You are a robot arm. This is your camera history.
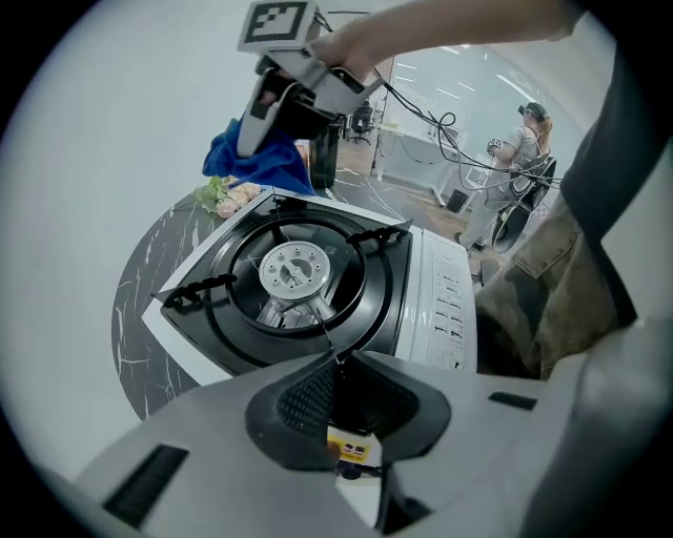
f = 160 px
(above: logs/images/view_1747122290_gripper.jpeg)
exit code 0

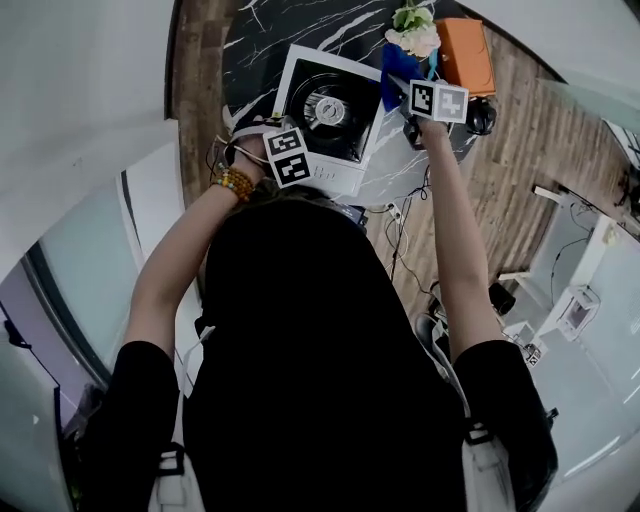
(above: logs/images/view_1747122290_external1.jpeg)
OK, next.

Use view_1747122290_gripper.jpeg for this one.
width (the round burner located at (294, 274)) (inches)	2.6
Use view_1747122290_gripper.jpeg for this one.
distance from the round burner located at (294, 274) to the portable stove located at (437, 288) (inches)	5.6
